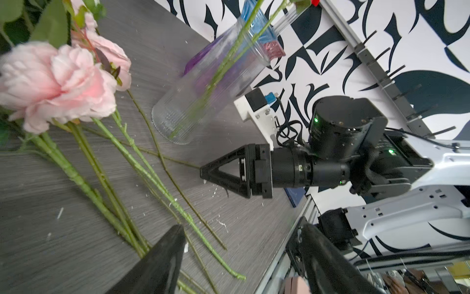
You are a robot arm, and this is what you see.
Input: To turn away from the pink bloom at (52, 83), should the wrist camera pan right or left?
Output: Right.
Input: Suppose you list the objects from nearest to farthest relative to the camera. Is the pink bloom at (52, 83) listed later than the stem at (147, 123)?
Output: No.
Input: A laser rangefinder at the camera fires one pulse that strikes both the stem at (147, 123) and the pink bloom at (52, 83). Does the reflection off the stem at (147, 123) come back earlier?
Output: No.
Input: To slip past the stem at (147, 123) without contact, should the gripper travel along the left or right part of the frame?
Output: Right.
